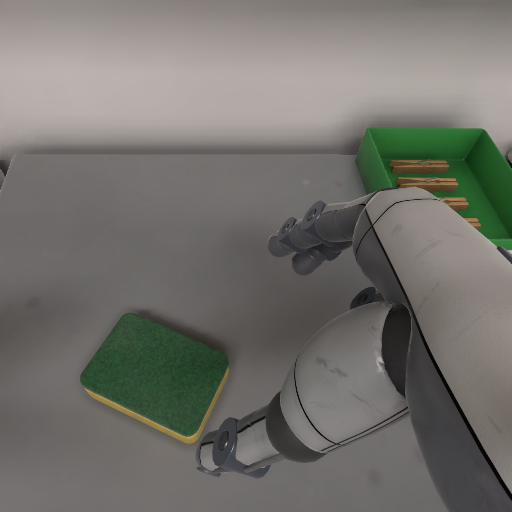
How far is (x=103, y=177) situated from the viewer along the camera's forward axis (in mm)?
453

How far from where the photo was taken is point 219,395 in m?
0.324

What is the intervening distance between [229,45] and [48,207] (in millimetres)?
250

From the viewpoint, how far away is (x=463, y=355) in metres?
0.075

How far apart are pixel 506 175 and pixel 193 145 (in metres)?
0.365

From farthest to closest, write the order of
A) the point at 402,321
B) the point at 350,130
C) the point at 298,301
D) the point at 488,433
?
the point at 350,130 → the point at 298,301 → the point at 402,321 → the point at 488,433

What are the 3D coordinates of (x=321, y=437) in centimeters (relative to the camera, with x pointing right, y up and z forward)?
(1.8, -4.9, 10.8)

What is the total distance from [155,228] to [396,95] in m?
0.320

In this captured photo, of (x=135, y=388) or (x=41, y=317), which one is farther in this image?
(x=41, y=317)

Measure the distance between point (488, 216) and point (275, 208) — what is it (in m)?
0.247

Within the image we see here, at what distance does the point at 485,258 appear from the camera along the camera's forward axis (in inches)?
3.70

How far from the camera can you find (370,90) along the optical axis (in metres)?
0.468

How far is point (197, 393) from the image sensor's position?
0.292m

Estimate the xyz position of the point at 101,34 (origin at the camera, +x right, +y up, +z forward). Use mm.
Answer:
(-149, 213, 388)

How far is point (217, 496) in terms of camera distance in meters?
0.283

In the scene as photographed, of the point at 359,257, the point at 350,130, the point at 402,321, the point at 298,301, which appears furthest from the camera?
the point at 350,130

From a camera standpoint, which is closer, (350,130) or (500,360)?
(500,360)

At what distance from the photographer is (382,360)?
93 mm

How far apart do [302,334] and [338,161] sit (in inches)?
9.59

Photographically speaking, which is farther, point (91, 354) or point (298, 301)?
point (298, 301)

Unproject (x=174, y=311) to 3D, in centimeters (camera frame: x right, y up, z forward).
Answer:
(-7.3, -5.0, 36.4)

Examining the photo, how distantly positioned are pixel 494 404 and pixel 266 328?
0.979 feet

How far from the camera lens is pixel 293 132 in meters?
0.505
